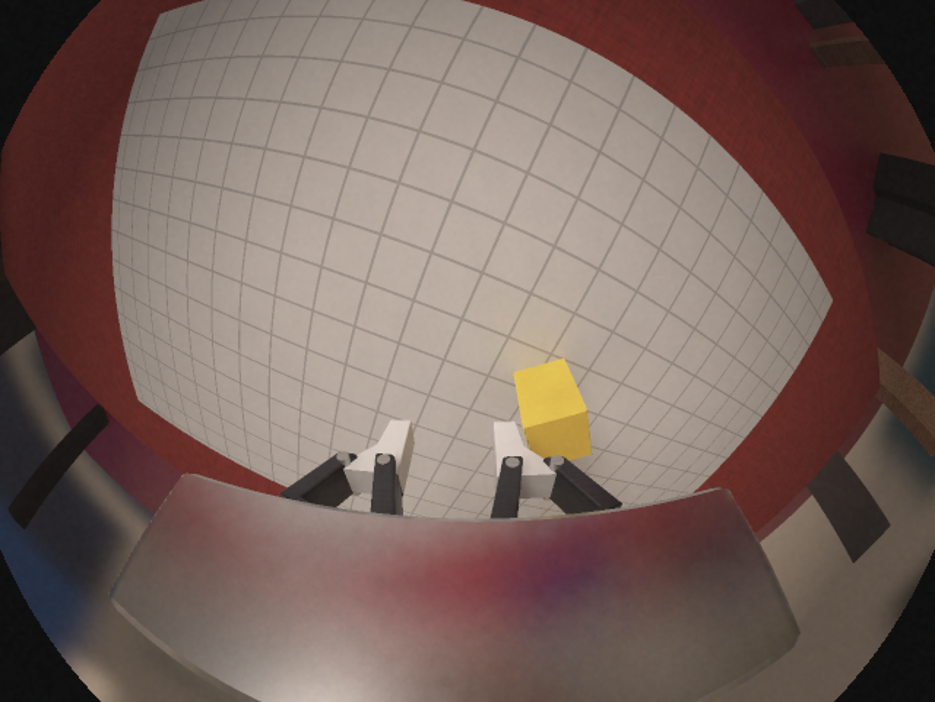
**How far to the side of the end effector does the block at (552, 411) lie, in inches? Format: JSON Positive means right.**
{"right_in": 1.6}

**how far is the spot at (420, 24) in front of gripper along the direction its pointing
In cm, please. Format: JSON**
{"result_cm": 4.3}

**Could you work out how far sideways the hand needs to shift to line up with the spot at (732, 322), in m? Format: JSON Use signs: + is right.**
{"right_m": 0.167}

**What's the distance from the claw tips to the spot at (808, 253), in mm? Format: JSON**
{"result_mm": 259}

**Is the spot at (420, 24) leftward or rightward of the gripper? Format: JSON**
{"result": "left"}

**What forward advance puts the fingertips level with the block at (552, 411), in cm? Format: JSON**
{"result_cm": 0.8}

